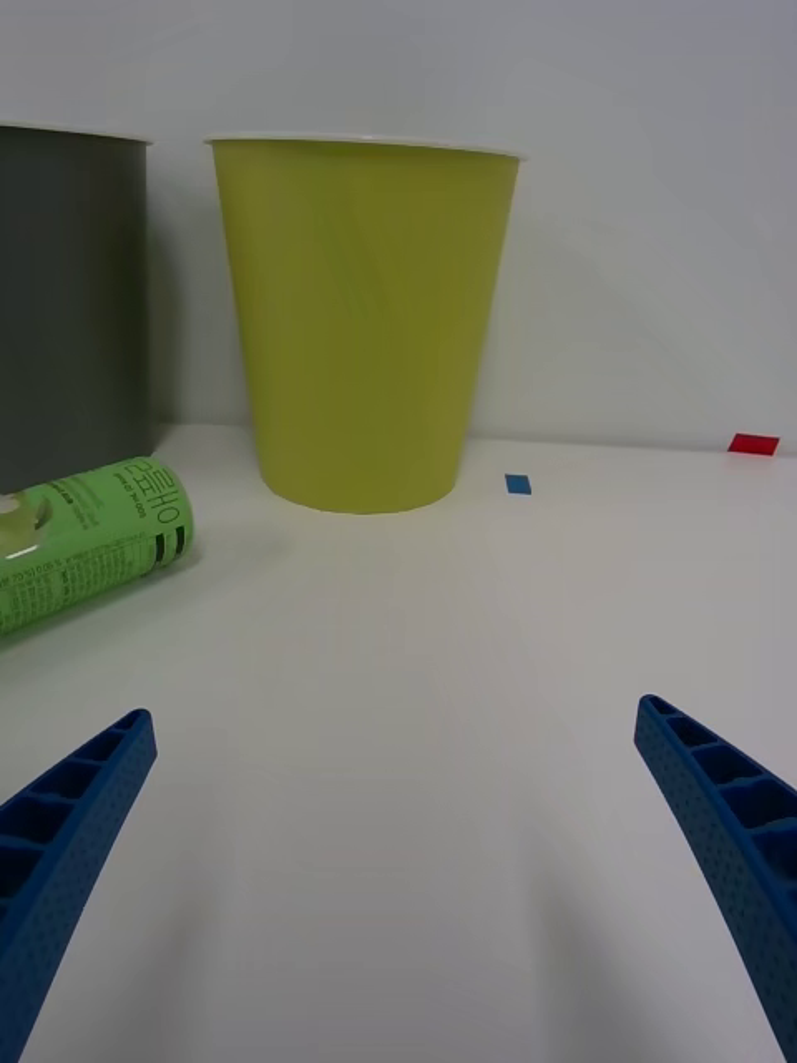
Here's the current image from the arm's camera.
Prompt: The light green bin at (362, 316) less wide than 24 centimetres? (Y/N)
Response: Y.

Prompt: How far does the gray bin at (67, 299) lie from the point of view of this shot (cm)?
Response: 41.4 centimetres.

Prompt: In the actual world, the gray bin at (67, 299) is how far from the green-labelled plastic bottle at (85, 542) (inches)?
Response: 7.5 inches.

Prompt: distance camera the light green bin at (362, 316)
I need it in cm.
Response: 38.9 centimetres.

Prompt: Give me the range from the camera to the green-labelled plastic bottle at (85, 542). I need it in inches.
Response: 12.6 inches.

